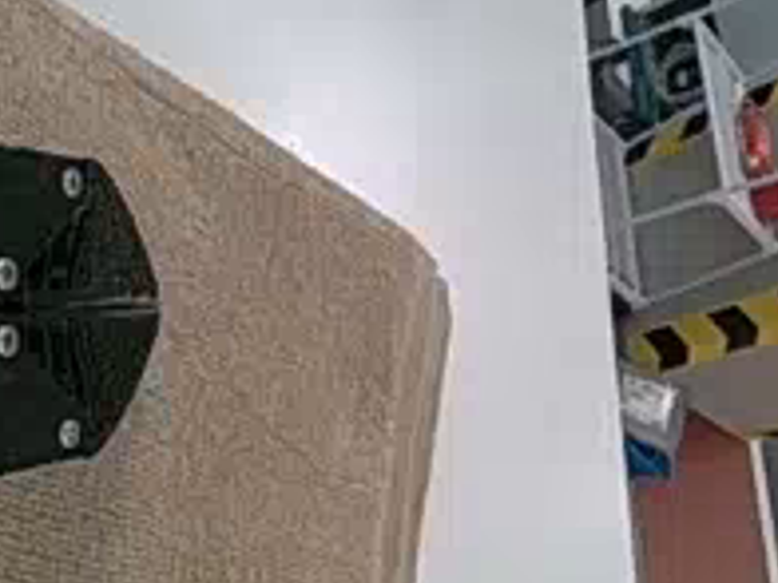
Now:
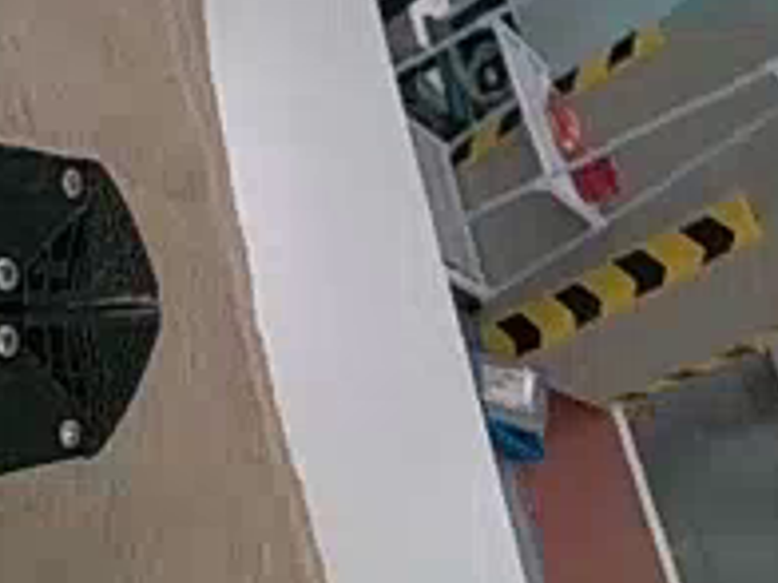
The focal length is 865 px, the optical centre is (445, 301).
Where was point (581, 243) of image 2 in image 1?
[748, 266]
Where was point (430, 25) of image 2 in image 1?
[627, 17]
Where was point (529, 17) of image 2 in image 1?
[731, 21]
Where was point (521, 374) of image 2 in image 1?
[662, 390]
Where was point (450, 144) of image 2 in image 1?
[628, 143]
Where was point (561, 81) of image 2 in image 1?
[757, 92]
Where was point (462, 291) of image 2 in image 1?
[618, 297]
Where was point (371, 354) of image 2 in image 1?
[518, 381]
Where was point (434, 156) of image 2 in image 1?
[611, 154]
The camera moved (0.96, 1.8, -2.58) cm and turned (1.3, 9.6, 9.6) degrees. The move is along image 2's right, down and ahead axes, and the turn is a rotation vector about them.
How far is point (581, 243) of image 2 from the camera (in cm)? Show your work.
Match in image 1: (748, 266)
Lens distortion: small
Corrected for the turn = (748, 266) rotated by (-1.3, -9.6, -9.6) degrees = (585, 251)
Disparity in y = 251 - 243 = 8 px, too small to triangulate
Depth by eye ≈ 230.2 cm
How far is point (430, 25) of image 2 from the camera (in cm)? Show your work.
Match in image 1: (627, 17)
Lens distortion: small
Corrected for the turn = (627, 17) rotated by (-1.3, -9.6, -9.6) degrees = (433, 29)
Disparity in y = 29 - 25 = 4 px, too small to triangulate
Depth by eye ≈ 296.3 cm
